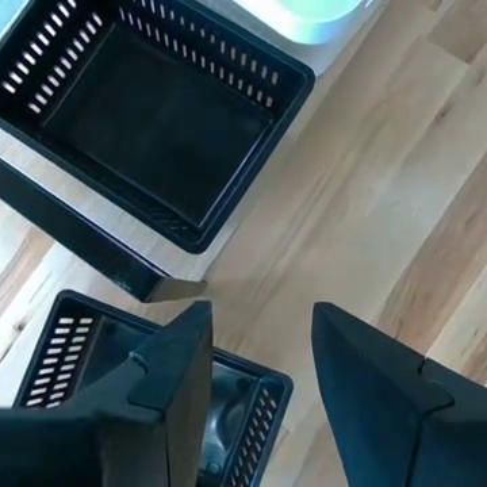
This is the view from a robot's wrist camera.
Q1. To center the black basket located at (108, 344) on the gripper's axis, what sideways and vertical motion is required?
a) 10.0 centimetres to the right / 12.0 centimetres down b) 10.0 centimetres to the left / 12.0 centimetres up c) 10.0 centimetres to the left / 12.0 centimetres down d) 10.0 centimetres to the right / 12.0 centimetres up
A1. c

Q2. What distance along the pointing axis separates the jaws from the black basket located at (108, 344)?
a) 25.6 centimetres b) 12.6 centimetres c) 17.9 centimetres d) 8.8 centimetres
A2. c

